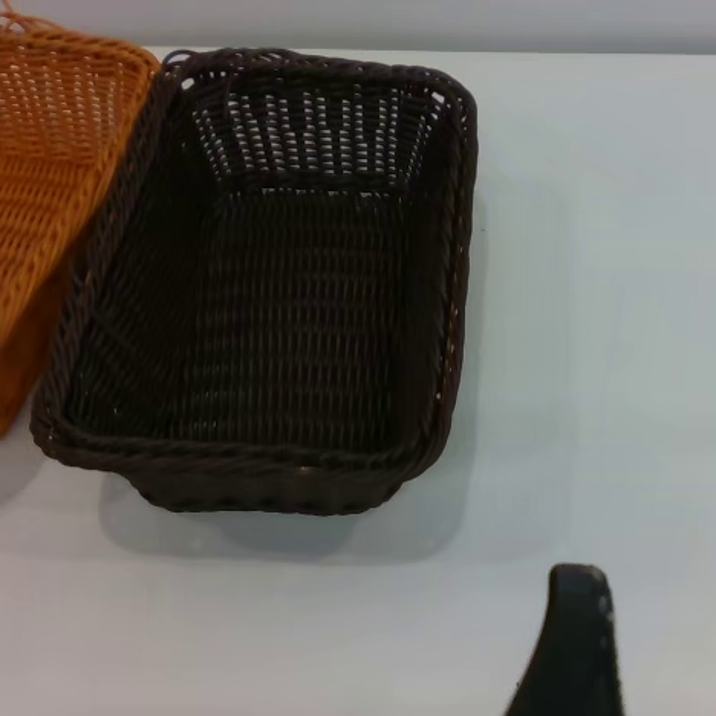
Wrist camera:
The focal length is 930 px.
depth reading for the black basket (cm): 61.2
the black basket width, estimated (cm): 21.2
